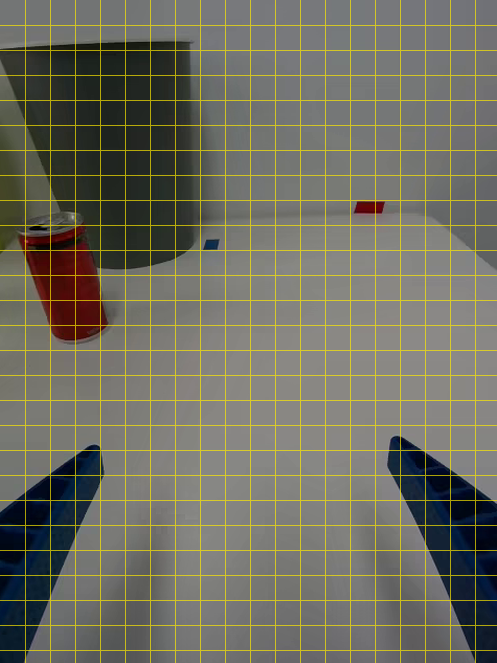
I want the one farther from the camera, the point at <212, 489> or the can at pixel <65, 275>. can at pixel <65, 275>
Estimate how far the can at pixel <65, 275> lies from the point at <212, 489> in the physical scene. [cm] 20.9
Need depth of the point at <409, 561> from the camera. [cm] 20.0
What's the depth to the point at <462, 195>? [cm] 63.5
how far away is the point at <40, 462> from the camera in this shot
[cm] 25.9
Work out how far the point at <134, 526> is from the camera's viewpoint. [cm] 22.1
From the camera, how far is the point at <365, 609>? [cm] 18.3
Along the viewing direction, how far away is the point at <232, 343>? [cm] 36.3
